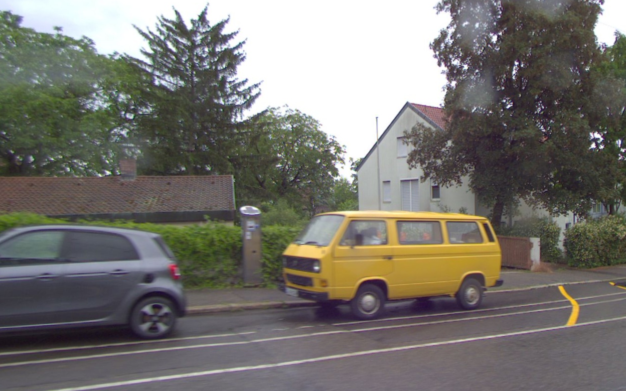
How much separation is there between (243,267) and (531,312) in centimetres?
636

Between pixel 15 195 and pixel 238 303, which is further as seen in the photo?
pixel 15 195

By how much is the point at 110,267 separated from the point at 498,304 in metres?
7.11

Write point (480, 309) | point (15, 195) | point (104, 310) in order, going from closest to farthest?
point (104, 310)
point (480, 309)
point (15, 195)

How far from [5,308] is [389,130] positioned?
28.3 metres

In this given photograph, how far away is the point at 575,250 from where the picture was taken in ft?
61.6

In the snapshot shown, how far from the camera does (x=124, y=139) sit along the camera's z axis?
41823 millimetres

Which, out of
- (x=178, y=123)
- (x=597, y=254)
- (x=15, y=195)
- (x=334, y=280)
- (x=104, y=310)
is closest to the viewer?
(x=104, y=310)

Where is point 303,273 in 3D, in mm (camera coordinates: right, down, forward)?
(-159, 1319, 8623)

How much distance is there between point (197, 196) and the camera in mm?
22599

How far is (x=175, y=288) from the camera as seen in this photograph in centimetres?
718

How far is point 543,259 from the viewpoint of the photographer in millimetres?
19999

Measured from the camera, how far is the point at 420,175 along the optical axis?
2502cm

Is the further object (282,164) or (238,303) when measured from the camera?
(282,164)

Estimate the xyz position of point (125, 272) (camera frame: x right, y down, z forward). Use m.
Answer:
(-2.52, 1.02, 7.02)

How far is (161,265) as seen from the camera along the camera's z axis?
7.30m

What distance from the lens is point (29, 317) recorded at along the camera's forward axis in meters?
6.58

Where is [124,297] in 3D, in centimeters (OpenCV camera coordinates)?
(-255, 136, 704)

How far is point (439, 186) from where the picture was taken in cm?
2913

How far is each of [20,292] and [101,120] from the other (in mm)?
24564

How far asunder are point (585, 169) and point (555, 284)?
986cm

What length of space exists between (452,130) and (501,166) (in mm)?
6386

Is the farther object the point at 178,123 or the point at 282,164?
the point at 282,164
